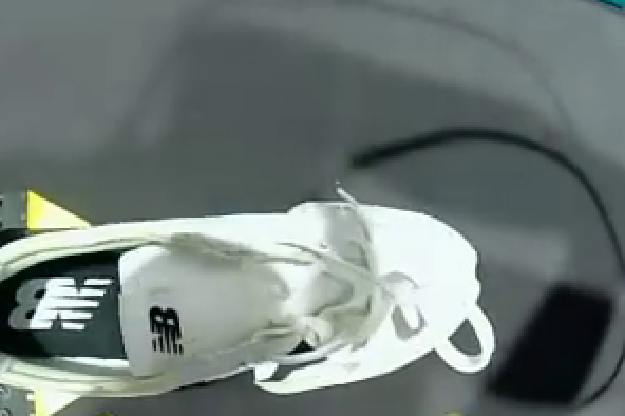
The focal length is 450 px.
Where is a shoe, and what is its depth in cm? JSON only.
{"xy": [311, 296], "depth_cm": 20.7}
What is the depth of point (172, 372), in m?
0.169
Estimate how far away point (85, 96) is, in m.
0.260
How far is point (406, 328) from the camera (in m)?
0.233
